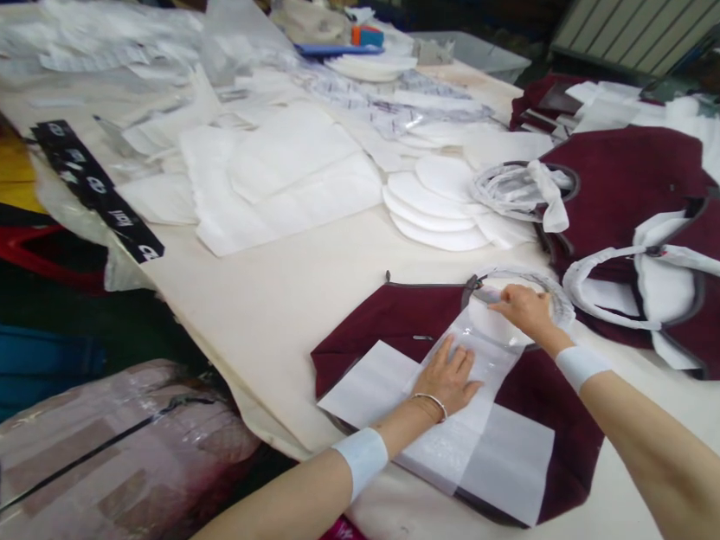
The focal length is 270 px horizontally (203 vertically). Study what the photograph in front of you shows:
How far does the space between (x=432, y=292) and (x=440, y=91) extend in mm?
1152

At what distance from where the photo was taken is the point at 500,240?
2.012ft

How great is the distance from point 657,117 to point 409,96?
31.93 inches

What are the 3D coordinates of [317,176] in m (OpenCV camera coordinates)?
(-0.088, -0.285, 0.671)

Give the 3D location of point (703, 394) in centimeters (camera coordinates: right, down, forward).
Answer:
(67.9, 32.9, 39.0)

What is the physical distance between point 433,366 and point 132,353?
1.407 metres

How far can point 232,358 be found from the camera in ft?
1.687

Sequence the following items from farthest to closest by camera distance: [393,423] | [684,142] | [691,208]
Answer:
1. [684,142]
2. [691,208]
3. [393,423]

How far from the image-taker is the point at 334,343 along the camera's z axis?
47.2 cm

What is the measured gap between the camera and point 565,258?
1.746 feet

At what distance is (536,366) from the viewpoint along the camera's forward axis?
0.423 metres

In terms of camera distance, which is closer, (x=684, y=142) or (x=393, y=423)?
(x=393, y=423)

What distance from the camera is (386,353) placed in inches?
17.74

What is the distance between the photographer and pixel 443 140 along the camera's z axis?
820mm

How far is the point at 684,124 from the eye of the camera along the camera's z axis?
56.0cm

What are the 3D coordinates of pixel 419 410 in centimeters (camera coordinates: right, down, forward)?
(8.5, 26.3, 36.5)

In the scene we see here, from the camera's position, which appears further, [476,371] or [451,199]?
[451,199]

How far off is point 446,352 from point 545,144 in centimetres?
89.3

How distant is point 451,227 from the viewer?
2.055ft

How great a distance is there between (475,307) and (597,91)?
0.944m

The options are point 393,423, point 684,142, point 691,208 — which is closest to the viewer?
point 393,423

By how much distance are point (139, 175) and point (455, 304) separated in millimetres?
804
